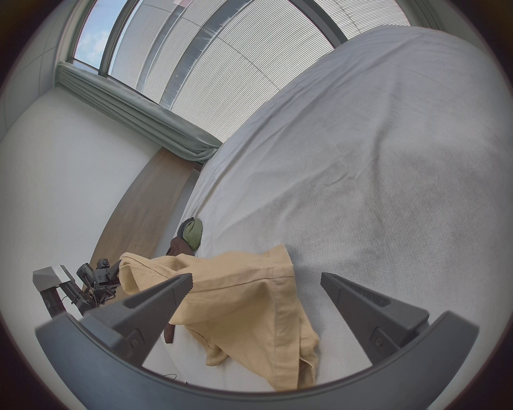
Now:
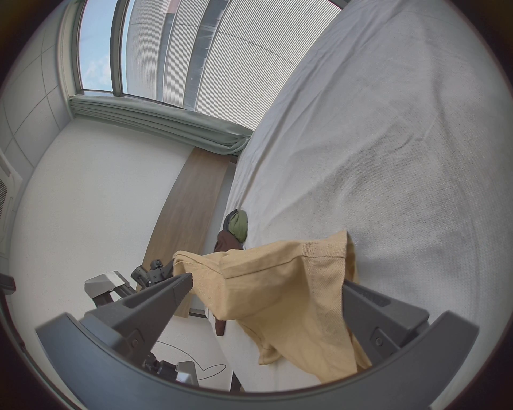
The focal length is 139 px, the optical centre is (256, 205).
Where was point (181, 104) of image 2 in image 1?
[159, 99]
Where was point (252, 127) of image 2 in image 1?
[222, 139]
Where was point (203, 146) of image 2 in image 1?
[171, 148]
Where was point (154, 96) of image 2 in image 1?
[134, 85]
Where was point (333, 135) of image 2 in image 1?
[286, 164]
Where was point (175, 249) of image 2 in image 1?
[124, 251]
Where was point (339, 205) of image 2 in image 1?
[280, 223]
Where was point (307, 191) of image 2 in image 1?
[257, 208]
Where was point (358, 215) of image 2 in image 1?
[294, 232]
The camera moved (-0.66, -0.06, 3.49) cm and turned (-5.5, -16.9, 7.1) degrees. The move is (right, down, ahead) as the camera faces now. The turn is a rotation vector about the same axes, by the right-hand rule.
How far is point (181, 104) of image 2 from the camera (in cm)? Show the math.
In image 1: (159, 99)
Lens distortion: too large to triangulate
Estimated depth ≈ 101.1 cm
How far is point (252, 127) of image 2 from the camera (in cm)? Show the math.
In image 1: (222, 139)
Lens distortion: too large to triangulate
Estimated depth ≈ 120.3 cm
